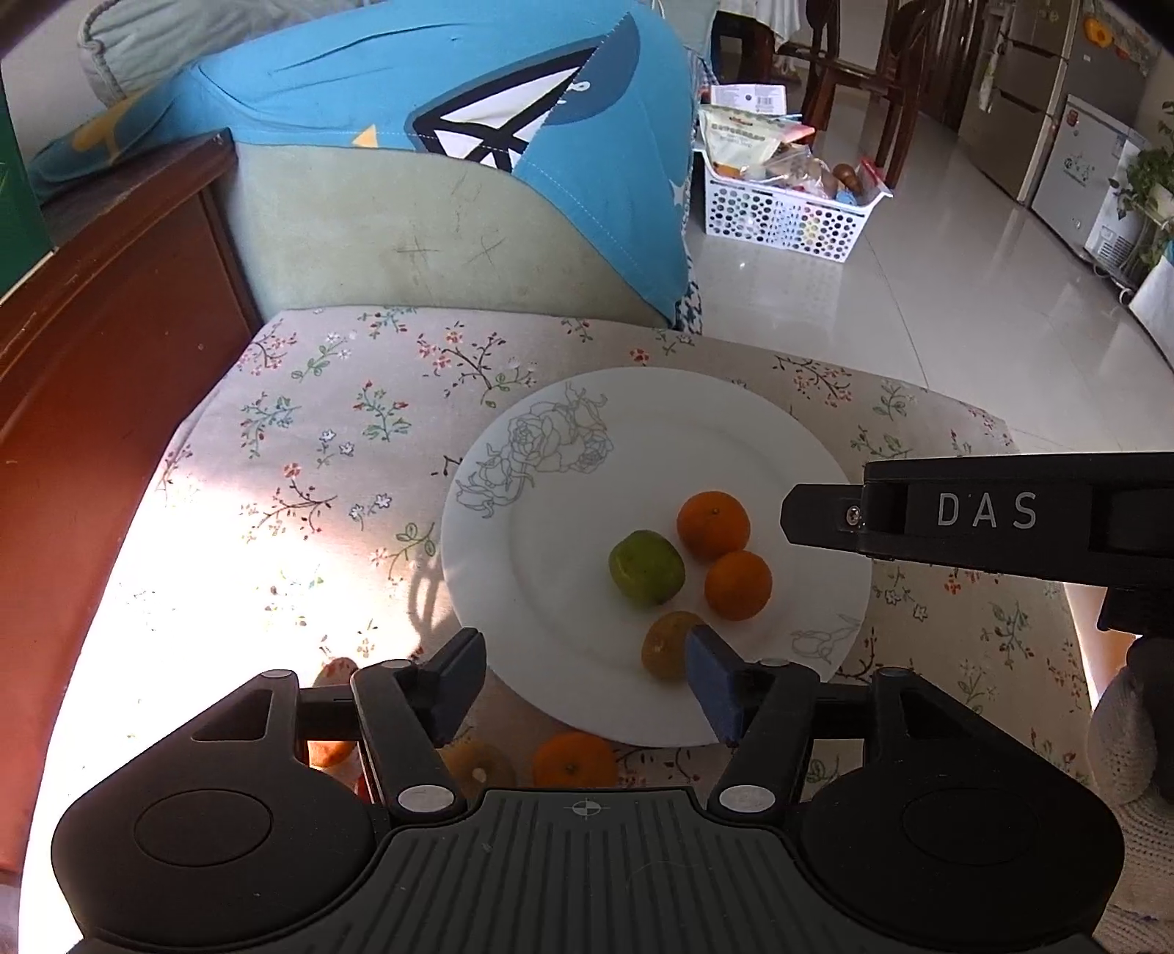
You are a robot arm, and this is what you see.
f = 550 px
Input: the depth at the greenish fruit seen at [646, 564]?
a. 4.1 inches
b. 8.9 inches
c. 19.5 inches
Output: b
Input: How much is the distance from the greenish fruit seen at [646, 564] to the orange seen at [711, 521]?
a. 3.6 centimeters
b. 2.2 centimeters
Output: a
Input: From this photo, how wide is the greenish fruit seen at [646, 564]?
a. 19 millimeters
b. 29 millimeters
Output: b
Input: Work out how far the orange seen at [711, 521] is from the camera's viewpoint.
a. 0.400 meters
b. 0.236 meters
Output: b
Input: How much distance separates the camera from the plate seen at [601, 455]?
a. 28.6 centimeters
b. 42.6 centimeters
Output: a
